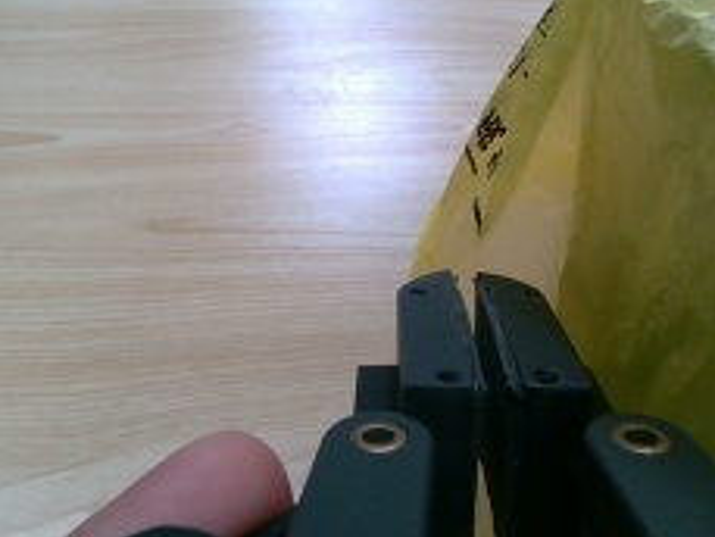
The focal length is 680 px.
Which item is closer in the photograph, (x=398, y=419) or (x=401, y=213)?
(x=398, y=419)

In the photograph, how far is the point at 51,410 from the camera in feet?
0.652

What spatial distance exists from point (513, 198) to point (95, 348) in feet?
0.480

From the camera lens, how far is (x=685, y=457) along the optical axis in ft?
0.217

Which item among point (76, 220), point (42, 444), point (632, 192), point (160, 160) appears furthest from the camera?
point (160, 160)

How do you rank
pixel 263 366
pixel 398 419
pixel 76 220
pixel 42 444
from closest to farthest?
pixel 398 419
pixel 42 444
pixel 263 366
pixel 76 220

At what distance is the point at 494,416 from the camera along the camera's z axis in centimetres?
8.4

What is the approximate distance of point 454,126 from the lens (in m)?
0.315

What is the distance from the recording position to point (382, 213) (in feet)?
0.888

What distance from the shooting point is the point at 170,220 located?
25.5 cm

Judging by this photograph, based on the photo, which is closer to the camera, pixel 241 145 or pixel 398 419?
pixel 398 419

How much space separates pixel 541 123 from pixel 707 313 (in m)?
0.051

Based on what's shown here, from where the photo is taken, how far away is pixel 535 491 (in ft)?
0.256

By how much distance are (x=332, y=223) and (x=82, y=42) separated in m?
0.159

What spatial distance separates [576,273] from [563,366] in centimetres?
3.8

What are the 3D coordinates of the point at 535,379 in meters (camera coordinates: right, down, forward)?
(0.021, 0.013, 0.079)

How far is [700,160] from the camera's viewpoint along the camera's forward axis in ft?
0.266

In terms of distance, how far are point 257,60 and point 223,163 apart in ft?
0.257

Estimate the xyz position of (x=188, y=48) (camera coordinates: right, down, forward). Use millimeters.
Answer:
(-80, -105, 333)

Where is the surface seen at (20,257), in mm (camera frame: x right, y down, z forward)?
(-113, -4, 235)

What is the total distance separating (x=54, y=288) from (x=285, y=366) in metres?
0.081

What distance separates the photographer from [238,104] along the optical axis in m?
0.307
